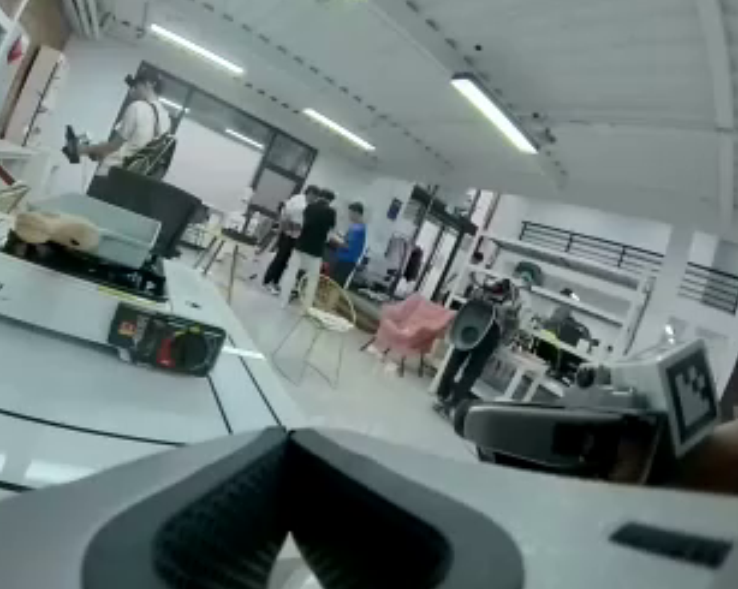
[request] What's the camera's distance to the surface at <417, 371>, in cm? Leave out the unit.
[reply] 397.2
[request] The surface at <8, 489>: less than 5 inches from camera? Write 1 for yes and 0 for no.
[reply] 0
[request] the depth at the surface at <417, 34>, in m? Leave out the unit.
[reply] 2.297
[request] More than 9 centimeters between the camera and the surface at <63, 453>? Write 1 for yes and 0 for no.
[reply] 1
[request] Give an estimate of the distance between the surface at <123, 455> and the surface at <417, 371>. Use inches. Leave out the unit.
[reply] 151.8
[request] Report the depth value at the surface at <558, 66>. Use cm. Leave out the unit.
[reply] 229.7
